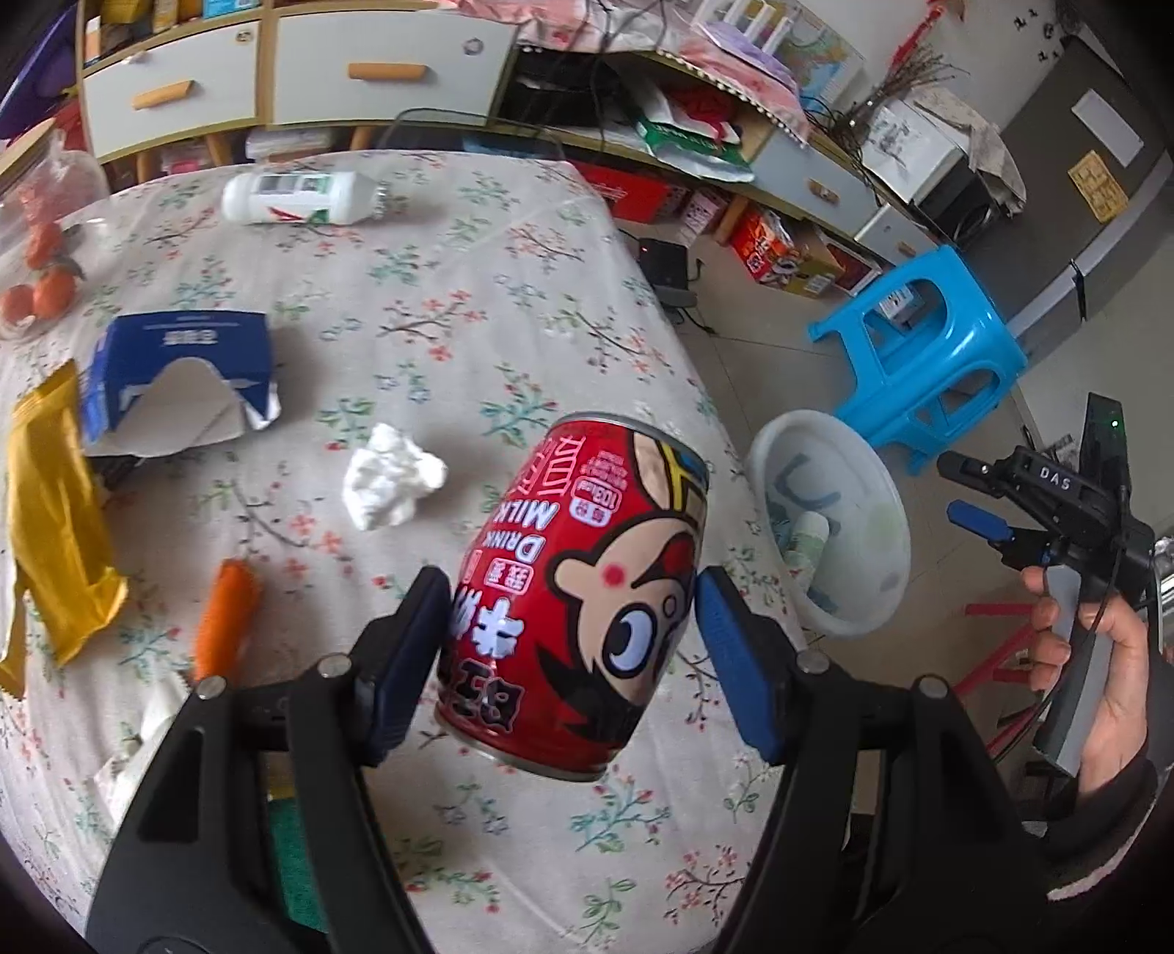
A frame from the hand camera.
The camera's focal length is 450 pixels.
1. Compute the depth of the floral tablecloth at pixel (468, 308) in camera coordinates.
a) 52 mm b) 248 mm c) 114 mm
b)
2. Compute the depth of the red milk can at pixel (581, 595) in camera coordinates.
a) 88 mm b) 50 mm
a)
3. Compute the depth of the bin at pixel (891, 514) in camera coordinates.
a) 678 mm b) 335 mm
b)
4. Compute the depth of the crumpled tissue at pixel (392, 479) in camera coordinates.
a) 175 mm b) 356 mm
a)
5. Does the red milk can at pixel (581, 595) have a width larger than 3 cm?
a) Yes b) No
a)
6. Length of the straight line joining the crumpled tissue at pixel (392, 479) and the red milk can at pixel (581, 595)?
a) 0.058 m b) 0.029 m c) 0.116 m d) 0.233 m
c)
